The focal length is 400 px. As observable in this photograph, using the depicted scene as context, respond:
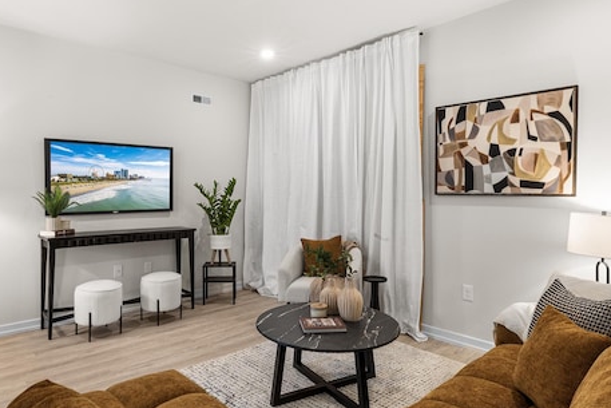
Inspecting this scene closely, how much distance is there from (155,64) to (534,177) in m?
3.86

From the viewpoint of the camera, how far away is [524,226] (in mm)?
3133

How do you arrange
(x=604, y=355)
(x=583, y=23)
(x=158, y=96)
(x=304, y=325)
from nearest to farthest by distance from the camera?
(x=604, y=355), (x=304, y=325), (x=583, y=23), (x=158, y=96)

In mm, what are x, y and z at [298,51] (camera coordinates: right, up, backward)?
(-81, 1585, -4146)

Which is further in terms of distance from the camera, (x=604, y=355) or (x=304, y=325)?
(x=304, y=325)

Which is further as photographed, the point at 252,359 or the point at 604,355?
the point at 252,359

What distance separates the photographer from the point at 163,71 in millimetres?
4433

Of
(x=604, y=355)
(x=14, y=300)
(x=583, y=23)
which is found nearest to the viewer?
(x=604, y=355)

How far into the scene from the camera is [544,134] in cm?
300

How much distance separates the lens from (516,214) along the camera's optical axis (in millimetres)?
3178

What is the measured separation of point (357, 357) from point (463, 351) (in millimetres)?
1511

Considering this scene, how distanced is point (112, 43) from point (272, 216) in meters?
2.54

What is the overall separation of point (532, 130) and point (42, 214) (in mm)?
4269

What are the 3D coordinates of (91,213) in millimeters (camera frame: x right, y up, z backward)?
(-2175, -96, -3898)

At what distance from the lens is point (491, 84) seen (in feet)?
10.8

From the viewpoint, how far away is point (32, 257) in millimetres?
3574

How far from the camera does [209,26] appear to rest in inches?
136

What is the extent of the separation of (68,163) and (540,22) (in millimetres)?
4193

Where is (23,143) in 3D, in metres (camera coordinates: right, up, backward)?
(-2.60, 0.55, -3.50)

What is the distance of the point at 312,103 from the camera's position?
447cm

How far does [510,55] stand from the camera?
319cm

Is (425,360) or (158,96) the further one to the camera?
(158,96)

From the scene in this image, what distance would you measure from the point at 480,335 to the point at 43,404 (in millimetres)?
3306
